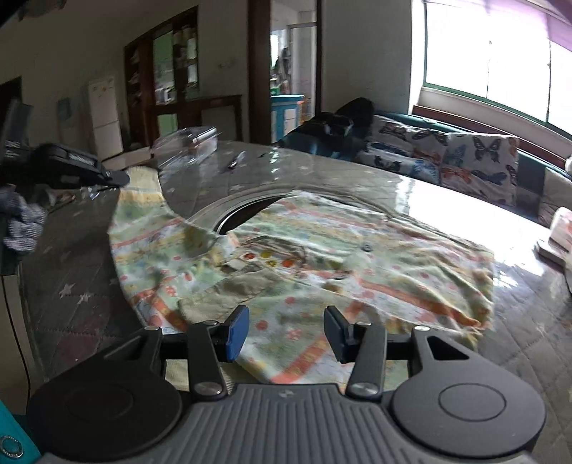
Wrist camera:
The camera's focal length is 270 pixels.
The additional distance from the camera to pixel (221, 58), beyond pixel (252, 280), is two hundred eleven centimetres.
Pixel (409, 65) appears at a camera distance of one hundred fifty-one centimetres.
Between pixel (272, 152) and pixel (376, 70), the more distant from the lens is pixel (376, 70).
Comparing how far pixel (143, 63) and pixel (498, 303) are from the camera, the farther is pixel (143, 63).
Going straight from pixel (221, 58) to pixel (252, 280) covers three hundred ten centimetres.
A straight line from pixel (376, 70) to pixel (498, 303) would be two hundred twelve centimetres long.
